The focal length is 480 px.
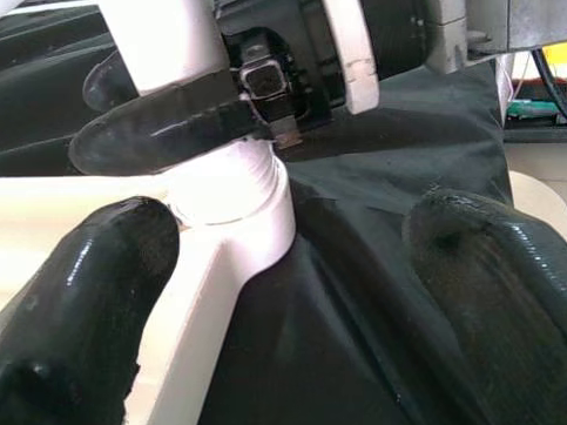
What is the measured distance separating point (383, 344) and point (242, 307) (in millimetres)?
75

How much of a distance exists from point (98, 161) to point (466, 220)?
124 mm

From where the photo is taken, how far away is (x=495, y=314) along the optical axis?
7.3 centimetres

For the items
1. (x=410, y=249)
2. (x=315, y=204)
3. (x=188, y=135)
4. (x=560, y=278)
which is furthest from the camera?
(x=315, y=204)

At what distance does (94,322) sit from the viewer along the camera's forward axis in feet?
0.208

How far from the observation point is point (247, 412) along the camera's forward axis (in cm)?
21.4

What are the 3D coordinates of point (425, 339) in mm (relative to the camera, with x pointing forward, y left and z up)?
(223, -64, -58)

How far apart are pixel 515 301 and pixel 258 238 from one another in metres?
0.184

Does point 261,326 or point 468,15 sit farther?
point 261,326

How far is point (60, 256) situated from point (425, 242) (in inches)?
2.62

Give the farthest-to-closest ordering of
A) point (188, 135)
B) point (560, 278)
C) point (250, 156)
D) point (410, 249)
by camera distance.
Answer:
point (250, 156) > point (188, 135) > point (410, 249) > point (560, 278)

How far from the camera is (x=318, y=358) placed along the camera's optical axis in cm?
22.8

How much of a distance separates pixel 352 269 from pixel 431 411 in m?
0.079

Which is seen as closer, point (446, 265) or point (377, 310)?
point (446, 265)

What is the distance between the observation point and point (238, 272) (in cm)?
25.3

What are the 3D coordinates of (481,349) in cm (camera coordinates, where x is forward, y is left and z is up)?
(7.6, -3.1, -2.1)

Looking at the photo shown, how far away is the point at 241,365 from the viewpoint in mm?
232

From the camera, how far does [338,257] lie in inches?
10.63

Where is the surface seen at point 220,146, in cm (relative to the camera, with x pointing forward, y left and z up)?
(16.1, 2.2, 2.3)

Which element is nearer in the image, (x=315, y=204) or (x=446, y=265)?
(x=446, y=265)

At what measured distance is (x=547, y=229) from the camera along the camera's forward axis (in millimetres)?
75

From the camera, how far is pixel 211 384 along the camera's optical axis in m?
0.226

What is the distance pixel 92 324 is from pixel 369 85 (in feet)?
0.412
